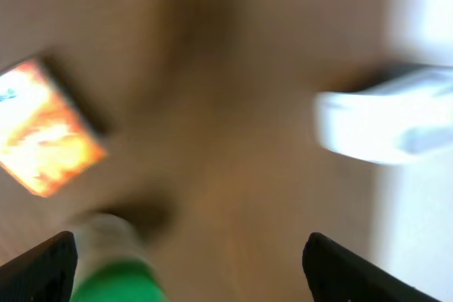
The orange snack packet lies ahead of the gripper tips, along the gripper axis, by 10.0 centimeters.
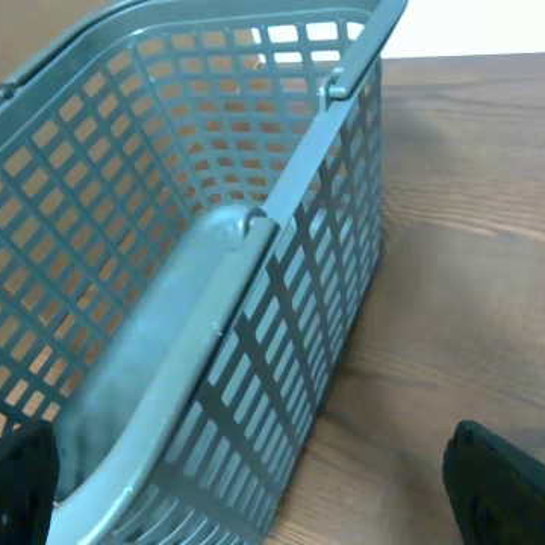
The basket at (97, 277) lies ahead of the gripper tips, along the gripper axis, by 36.0 centimeters.
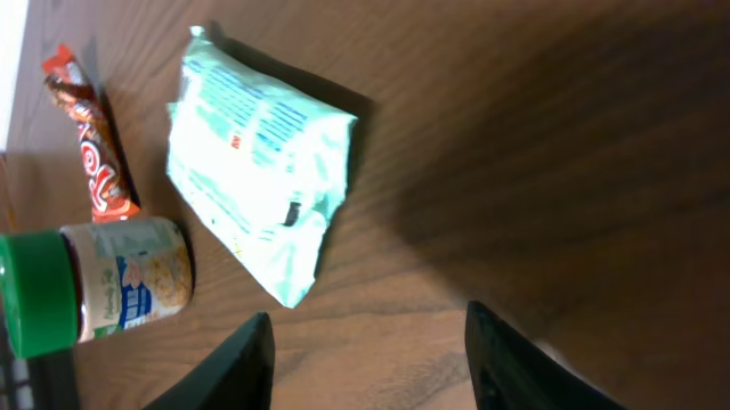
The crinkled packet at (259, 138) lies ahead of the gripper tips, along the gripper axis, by 6.0 centimeters.
